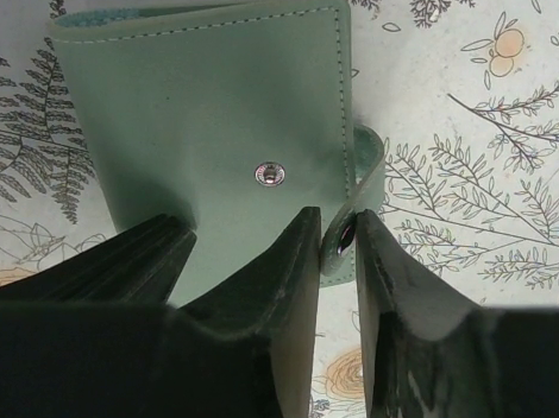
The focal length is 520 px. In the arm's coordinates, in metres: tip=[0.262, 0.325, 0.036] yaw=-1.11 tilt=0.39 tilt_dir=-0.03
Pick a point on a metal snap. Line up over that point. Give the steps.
Metal snap: pixel (270, 173)
Spot straight below the gripper: (328, 190)
Offset right in the picture ≈ -0.017 m
Offset up in the picture ≈ 0.008 m
Picture right, in the arm's axes = (cos(yaw), sin(yaw)) = (cos(-1.11), sin(-1.11)) = (0.445, -0.896)
Picture up, in the arm's axes = (-sin(yaw), cos(yaw)) = (0.896, 0.445)
Move = offset right × picture right + offset up × picture up = -0.017 × (0.445, -0.896) + 0.008 × (0.896, 0.445) = (0.000, 0.019) m
Target = tip + move = (0.262, 0.325) + (0.000, 0.019) = (0.262, 0.344) m
Distance to move = √(0.000² + 0.019²) = 0.019 m
Lined up already (within 0.02 m)? 0.019 < 0.02, so yes
